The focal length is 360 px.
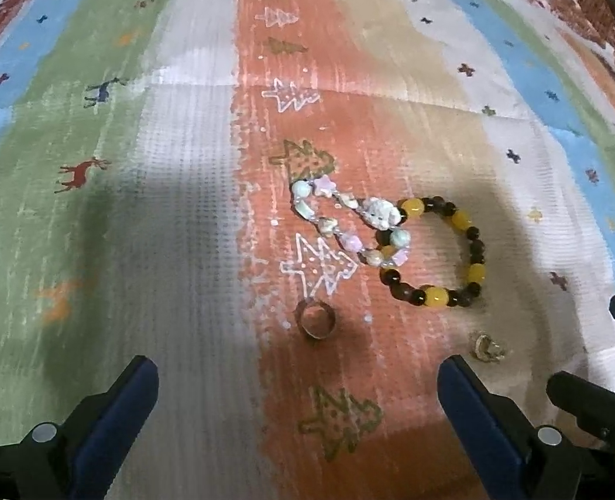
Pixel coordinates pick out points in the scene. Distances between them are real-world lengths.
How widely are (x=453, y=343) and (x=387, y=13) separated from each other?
0.371 m

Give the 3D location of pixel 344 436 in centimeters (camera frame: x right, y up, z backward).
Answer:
(1.9, -9.0, -15.7)

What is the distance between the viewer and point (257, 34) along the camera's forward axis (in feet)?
0.925

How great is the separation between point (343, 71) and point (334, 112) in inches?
2.26

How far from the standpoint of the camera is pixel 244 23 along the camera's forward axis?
288mm

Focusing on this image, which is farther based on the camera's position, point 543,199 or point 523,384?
point 543,199

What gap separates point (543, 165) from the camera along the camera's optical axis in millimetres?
280

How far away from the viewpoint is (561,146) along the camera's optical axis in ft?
1.000

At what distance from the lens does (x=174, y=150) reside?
21.0 cm

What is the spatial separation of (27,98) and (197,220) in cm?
20.3

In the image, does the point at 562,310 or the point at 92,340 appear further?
the point at 562,310

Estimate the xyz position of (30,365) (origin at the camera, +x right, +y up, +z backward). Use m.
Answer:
(-0.141, -0.057, -0.136)

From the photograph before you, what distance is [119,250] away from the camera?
0.175 metres

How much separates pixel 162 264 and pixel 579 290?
0.298 m

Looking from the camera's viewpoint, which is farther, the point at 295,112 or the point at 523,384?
the point at 295,112

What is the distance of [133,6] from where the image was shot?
0.927 feet

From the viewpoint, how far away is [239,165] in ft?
0.699

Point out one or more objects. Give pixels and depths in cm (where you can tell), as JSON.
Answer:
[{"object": "pale shell bracelet", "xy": [343, 222]}, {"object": "small gold ring", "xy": [487, 347]}, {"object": "yellow-and-brown bead bracelet", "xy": [442, 250]}, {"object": "brown ring", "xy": [318, 320]}, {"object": "striped cloth", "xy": [186, 226], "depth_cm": 18.9}]
